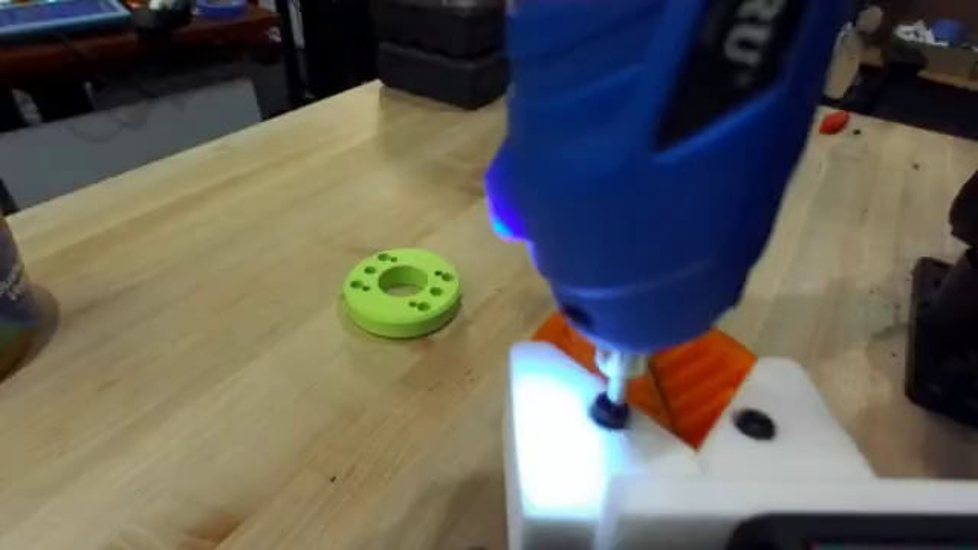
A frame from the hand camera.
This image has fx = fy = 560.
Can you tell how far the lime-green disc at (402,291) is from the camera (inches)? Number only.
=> 17.3
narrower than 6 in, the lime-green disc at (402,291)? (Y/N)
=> Y
